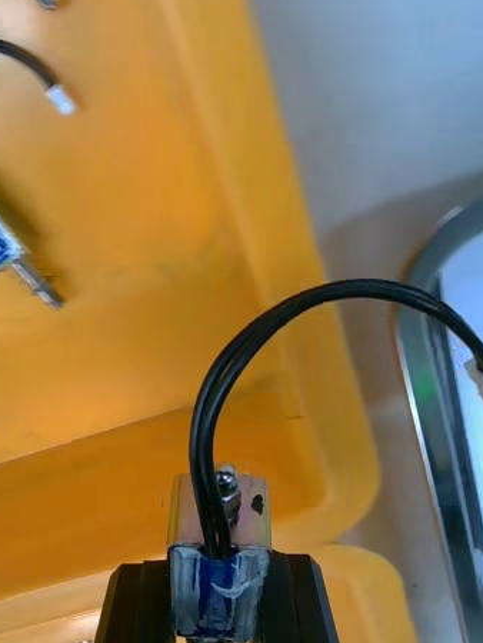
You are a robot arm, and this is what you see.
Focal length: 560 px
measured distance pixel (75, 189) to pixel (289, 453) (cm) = 11.4
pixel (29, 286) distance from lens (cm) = 18.7
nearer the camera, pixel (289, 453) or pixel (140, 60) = pixel (140, 60)
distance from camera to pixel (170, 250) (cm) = 19.6
